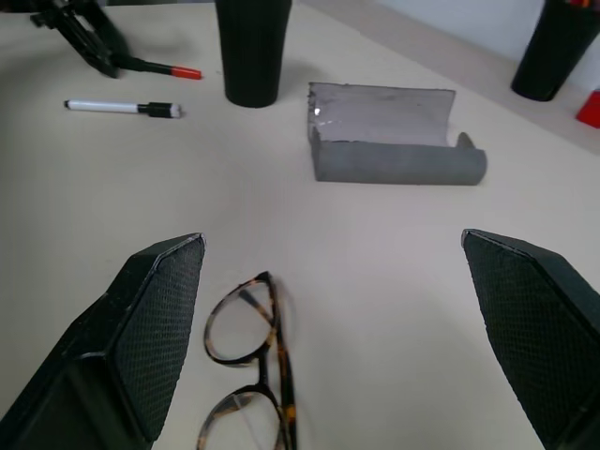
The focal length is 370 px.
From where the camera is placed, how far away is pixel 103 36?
0.412 metres

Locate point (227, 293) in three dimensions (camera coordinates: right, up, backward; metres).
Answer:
(-0.044, -0.043, -0.233)

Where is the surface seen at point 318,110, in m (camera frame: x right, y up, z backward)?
(0.022, 0.116, -0.370)

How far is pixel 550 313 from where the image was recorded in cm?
6.6

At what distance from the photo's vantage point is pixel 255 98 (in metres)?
0.396

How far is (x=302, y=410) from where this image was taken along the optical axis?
7.35 inches

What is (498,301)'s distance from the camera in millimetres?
83

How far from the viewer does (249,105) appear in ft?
1.315

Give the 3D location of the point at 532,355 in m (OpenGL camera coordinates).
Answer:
(0.046, -0.025, -0.071)

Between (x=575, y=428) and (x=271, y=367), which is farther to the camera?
(x=271, y=367)

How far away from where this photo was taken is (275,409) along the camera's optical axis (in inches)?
7.23

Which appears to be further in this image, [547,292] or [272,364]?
[272,364]

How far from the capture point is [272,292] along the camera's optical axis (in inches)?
8.81

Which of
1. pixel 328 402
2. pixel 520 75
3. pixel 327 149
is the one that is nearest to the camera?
pixel 328 402

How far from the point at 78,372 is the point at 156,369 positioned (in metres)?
0.017

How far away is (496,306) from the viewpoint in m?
0.084

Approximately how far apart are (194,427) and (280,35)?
0.348 m

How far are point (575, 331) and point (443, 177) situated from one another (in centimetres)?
29.1

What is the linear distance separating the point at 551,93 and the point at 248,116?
419 millimetres

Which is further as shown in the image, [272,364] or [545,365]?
[272,364]

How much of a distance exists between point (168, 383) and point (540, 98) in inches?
23.67

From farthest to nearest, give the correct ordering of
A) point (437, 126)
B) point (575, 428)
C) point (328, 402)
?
1. point (437, 126)
2. point (328, 402)
3. point (575, 428)

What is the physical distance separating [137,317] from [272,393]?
14.6 cm
